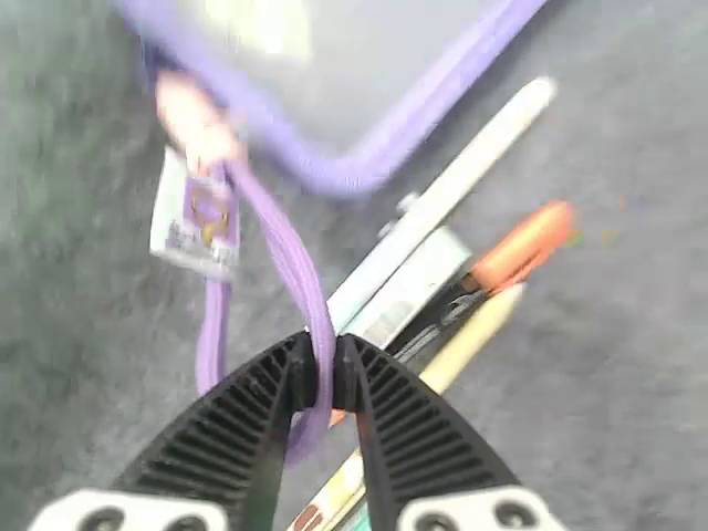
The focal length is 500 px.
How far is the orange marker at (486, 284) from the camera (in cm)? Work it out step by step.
Actual size ~ 1.4 cm
Opposite edges: (471, 267), (495, 294)
Size in pixels = sqrt((495 - 471)**2 + (294 - 267)**2) = 36 px
Distance from the camera = focal length * actual size / size in pixels = 500 * 1.4 / 36 = 19.4 cm
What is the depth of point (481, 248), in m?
0.205
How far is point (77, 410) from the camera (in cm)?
20.0
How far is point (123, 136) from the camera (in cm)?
19.6
